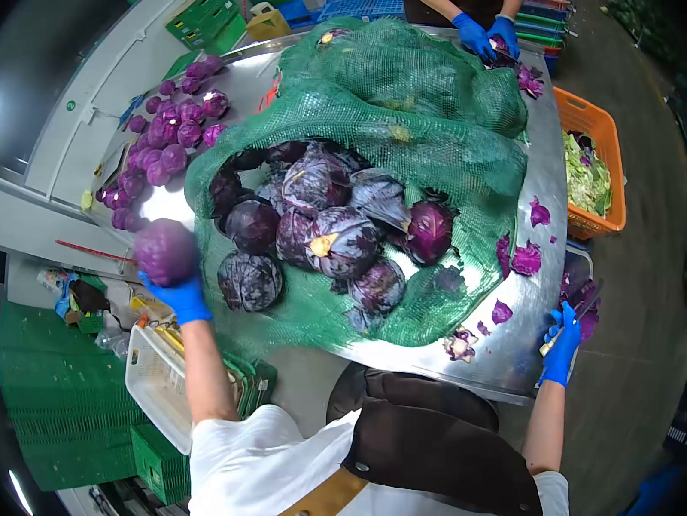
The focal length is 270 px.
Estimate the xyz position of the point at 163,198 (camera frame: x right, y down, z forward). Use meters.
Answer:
(-0.821, -0.270, 0.984)

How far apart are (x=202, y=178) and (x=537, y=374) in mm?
847

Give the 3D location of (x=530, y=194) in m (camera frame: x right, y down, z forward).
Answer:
(0.452, -0.150, 0.510)

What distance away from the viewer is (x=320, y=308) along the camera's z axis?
1.836ft

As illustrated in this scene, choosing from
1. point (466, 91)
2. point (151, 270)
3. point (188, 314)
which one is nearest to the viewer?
point (151, 270)

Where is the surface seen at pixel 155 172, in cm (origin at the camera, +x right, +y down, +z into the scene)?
(-78.8, -35.4, 86.5)

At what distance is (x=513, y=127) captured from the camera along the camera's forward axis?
49.9 cm

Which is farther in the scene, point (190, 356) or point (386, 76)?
point (386, 76)

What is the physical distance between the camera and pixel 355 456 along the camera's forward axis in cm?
20.3

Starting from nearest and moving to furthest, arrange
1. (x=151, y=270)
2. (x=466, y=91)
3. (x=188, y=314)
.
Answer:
(x=151, y=270) → (x=188, y=314) → (x=466, y=91)

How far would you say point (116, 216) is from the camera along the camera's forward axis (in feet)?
3.002

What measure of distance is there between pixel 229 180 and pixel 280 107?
19.1cm

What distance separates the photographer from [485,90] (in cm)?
46.6

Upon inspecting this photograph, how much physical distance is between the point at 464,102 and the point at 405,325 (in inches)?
19.77

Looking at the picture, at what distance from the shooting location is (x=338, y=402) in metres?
0.417

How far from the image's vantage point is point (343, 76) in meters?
0.498

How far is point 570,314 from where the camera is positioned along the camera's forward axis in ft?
1.204

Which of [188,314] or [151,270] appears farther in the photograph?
[188,314]

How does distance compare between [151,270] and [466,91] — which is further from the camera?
[466,91]

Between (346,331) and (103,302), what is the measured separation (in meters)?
2.102

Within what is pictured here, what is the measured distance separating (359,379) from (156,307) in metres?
1.900

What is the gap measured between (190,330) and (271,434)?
0.252 meters

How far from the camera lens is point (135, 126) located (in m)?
1.230
